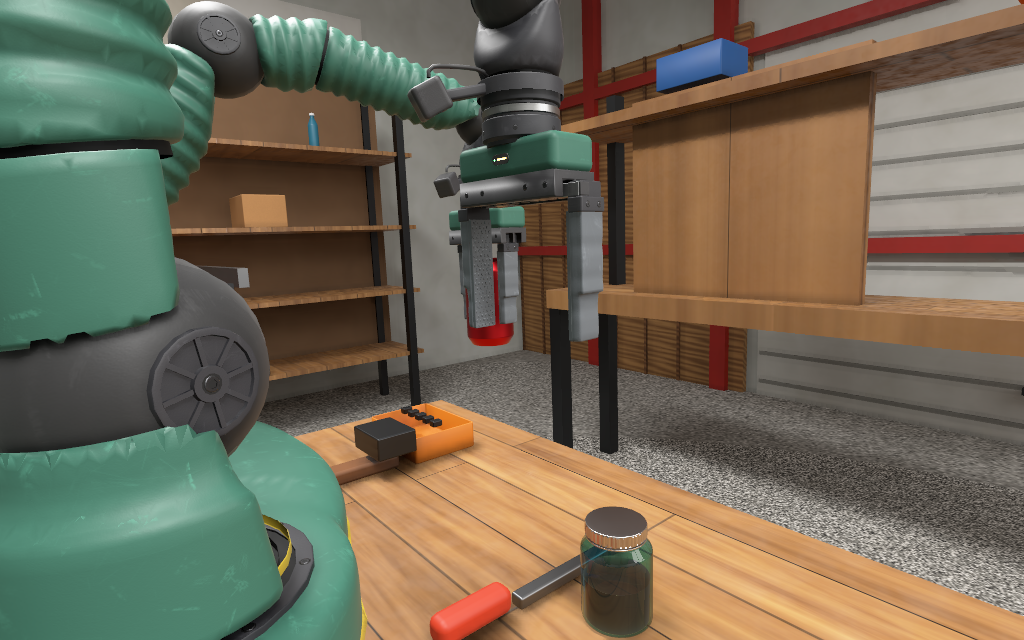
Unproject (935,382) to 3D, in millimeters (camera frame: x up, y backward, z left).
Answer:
(-406, -3549, -2752)

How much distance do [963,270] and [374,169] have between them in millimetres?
4276

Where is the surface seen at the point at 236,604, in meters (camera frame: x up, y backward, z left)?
(-0.114, -0.218, 0.110)

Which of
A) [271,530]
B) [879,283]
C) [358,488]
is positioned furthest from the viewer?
[879,283]

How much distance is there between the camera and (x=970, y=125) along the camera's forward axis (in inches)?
128.37

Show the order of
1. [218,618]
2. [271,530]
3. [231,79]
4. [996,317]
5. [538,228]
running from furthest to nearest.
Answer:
[538,228] > [996,317] > [231,79] > [271,530] > [218,618]

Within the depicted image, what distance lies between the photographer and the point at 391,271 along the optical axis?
5.484 m

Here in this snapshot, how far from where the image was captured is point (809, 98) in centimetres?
200.1

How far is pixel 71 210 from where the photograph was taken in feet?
0.603

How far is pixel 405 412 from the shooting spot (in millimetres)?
1369

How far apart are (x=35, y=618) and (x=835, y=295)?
2284 mm

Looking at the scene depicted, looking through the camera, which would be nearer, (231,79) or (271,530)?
(271,530)

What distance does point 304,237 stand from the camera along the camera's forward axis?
171.02 inches

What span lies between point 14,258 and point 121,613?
128mm

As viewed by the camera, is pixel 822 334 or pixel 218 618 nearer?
pixel 218 618

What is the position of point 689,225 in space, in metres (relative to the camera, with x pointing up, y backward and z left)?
(0.423, -2.442, -0.794)

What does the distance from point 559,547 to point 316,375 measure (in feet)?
15.218

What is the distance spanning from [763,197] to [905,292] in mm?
2178

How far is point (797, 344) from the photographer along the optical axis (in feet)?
13.765

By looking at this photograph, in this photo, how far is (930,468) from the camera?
9.851ft

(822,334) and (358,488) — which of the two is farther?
(822,334)

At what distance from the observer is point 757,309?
6.940 ft

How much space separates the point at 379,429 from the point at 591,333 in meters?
0.864
